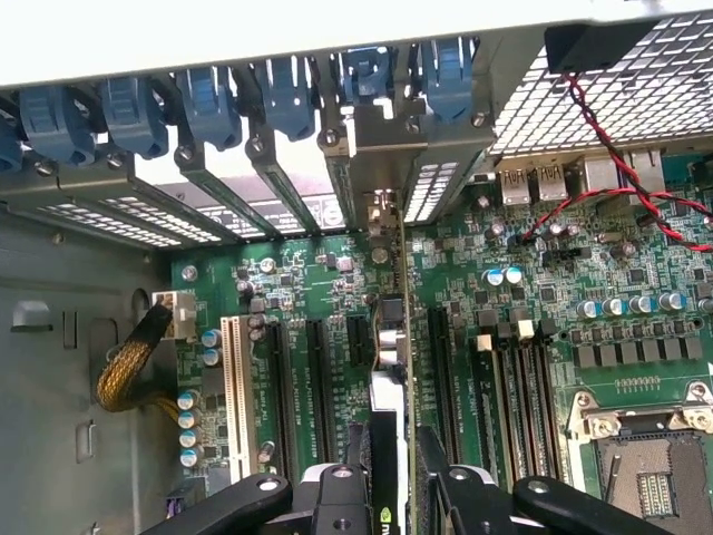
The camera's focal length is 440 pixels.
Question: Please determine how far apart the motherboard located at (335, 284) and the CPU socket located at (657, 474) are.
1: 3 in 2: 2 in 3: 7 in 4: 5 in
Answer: 3

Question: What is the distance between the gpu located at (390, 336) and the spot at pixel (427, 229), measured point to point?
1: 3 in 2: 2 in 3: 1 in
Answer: 1

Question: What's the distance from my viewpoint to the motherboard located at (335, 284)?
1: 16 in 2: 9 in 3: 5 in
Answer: 2

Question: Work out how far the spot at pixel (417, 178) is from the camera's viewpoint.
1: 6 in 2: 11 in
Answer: 1

